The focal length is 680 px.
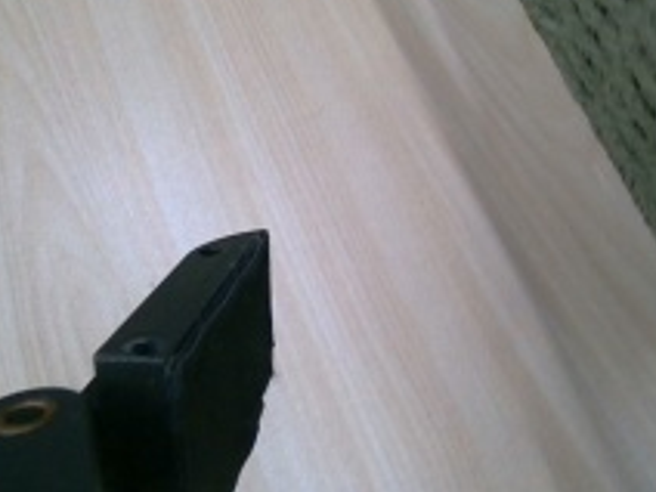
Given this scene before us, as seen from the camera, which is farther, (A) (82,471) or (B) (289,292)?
(B) (289,292)

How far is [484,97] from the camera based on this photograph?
21.2 centimetres

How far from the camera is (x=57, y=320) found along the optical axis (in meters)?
0.228

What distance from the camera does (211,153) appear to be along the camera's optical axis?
0.229 metres

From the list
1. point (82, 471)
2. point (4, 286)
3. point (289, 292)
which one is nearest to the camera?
point (82, 471)

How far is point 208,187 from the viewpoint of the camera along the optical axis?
22.7 cm

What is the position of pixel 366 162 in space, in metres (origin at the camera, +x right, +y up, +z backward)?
(0.013, 0.027, -0.216)

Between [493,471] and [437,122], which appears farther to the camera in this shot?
[437,122]

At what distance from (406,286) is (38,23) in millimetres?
170

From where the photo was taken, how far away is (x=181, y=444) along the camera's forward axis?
0.236 feet

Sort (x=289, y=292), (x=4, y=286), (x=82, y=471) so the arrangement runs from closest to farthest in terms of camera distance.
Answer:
(x=82, y=471) → (x=289, y=292) → (x=4, y=286)

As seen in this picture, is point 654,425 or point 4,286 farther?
point 4,286

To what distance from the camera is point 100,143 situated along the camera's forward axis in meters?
0.240

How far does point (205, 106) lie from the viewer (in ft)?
0.768

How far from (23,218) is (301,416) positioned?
4.65 inches

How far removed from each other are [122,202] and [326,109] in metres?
0.074

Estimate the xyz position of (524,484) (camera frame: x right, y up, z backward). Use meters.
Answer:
(0.054, -0.066, -0.182)

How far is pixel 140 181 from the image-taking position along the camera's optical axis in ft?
0.764

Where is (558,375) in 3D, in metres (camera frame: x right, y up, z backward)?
(0.066, -0.037, -0.187)

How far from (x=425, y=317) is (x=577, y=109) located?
81 millimetres

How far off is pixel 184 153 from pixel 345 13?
0.072 meters

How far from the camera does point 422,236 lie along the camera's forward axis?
206 mm
